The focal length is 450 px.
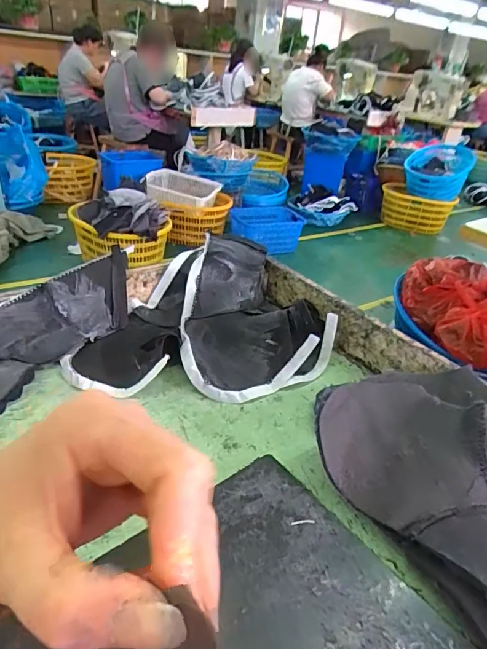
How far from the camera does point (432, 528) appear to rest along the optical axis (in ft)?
1.342

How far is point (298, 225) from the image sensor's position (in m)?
2.745

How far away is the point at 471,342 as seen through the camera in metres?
1.442

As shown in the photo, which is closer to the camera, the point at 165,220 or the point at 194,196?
the point at 165,220

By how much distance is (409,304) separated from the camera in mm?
1605

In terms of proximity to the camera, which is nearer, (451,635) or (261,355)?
(451,635)

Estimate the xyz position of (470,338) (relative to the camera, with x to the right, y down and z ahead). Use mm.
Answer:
(729, 45, 1441)

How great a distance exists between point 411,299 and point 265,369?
114.8 centimetres

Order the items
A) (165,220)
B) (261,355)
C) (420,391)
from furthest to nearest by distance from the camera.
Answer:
(165,220) > (261,355) > (420,391)

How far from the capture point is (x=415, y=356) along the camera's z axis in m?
0.612

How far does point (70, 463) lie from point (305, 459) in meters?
0.419

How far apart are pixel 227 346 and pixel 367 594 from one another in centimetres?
36.7

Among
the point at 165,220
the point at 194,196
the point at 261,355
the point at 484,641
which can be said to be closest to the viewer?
the point at 484,641

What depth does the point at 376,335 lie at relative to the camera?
0.658m

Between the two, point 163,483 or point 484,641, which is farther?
point 484,641

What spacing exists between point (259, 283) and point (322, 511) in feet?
1.428

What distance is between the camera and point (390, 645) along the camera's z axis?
342mm

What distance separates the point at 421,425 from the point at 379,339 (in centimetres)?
17.7

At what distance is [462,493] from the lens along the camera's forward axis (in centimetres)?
43.7

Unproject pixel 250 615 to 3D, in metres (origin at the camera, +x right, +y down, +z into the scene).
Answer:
(0.006, 0.227, 0.350)

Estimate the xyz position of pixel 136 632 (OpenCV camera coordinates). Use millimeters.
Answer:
(-26, 75, 109)

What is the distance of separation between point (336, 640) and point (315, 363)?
373 mm

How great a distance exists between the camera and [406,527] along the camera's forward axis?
41.7 centimetres
